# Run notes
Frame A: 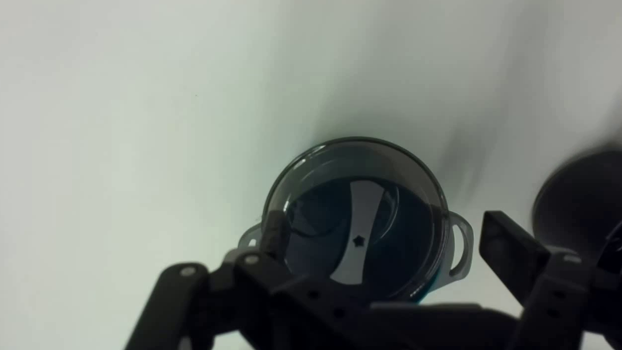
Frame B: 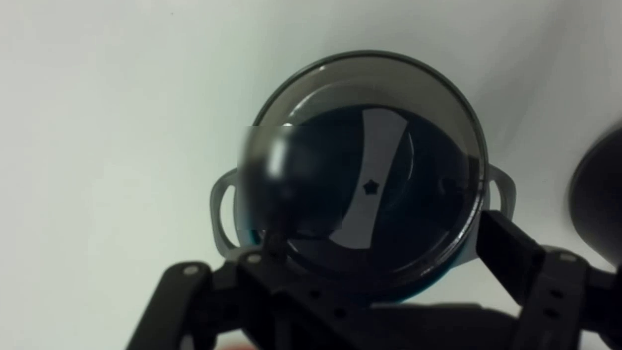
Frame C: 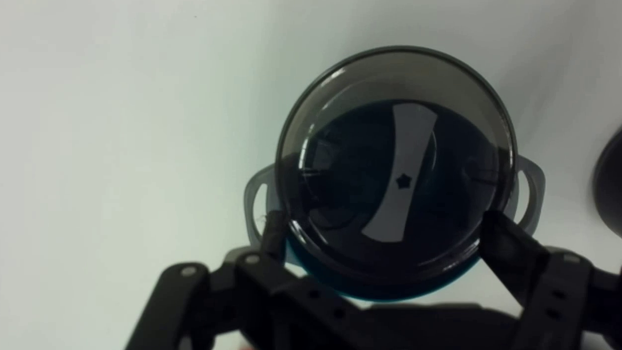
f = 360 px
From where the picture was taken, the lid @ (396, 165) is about 15.6cm away.
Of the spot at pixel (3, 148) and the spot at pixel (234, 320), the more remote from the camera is the spot at pixel (3, 148).
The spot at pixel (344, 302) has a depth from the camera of 8.9cm.
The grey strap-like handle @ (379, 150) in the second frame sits 15.3cm from the camera.
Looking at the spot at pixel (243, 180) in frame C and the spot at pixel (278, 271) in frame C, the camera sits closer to the spot at pixel (278, 271) in frame C.
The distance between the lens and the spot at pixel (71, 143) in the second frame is 24.8cm.
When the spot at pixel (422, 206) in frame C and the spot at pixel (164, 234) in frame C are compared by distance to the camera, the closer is the spot at pixel (422, 206) in frame C.
